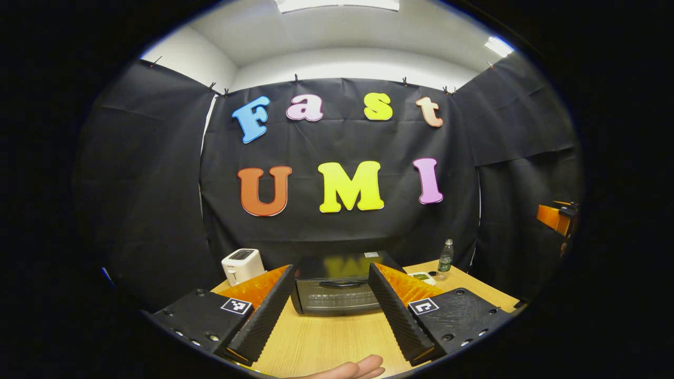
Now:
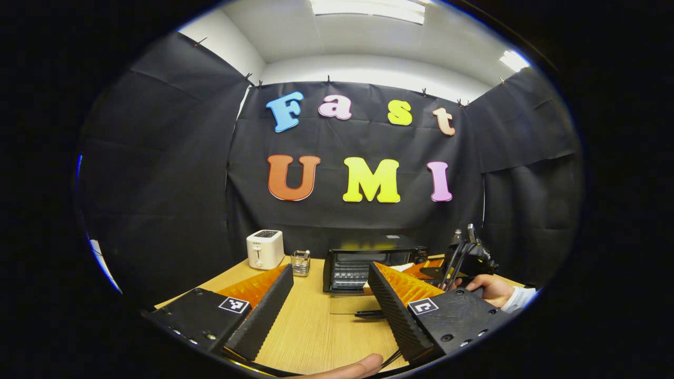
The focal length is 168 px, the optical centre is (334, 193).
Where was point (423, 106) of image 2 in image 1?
[404, 96]
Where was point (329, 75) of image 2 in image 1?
[297, 74]
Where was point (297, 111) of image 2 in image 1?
[264, 118]
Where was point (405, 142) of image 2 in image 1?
[386, 140]
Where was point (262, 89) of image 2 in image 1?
[228, 97]
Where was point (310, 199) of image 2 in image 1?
[286, 213]
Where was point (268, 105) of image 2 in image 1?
[234, 115]
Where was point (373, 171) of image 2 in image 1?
[350, 177]
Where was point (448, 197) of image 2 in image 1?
[439, 197]
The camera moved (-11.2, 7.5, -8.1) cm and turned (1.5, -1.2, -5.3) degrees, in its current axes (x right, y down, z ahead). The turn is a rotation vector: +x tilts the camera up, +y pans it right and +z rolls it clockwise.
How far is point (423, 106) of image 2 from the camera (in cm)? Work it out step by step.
Match in image 1: (404, 96)
Lens distortion: too large to triangulate
Depth ~ 97.9 cm
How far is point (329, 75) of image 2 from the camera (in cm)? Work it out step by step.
Match in image 1: (297, 74)
Lens distortion: too large to triangulate
Depth ~ 102.0 cm
